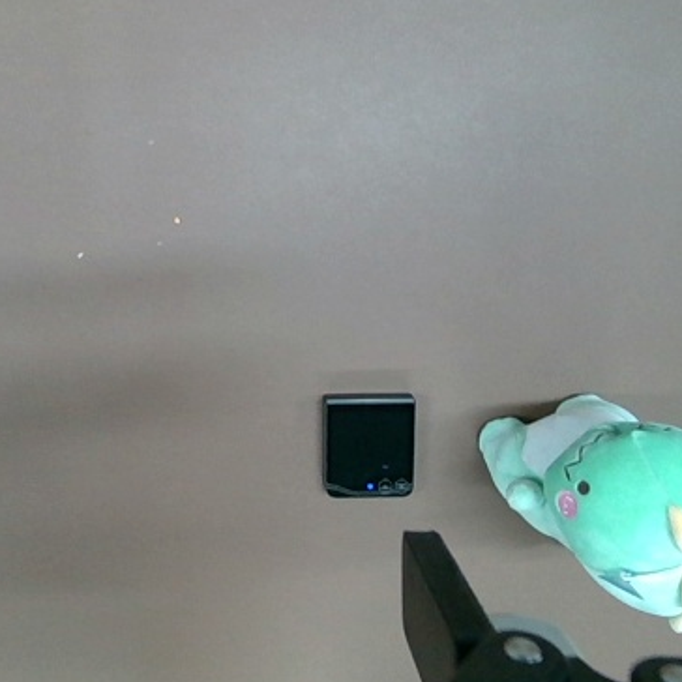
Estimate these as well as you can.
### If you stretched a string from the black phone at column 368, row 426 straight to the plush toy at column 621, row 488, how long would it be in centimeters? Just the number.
20.0

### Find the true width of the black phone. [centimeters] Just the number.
7.0

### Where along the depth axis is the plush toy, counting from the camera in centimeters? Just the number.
41.3

